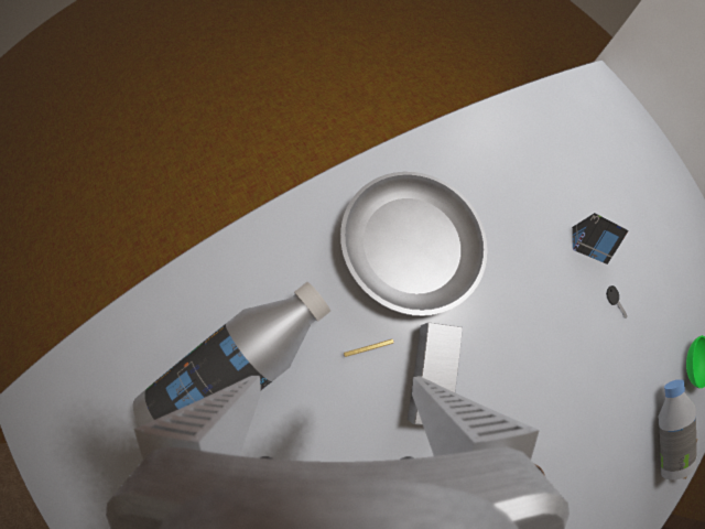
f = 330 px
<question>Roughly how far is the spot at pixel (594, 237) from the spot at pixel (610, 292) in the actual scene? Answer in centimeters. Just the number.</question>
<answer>7</answer>
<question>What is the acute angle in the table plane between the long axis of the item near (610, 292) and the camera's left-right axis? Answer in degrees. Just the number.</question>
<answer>52</answer>
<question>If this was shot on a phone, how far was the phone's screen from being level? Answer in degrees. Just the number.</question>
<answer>17</answer>
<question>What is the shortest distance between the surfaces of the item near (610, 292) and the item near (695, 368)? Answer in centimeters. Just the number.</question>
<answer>17</answer>
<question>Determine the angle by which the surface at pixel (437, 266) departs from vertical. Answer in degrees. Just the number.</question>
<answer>90</answer>
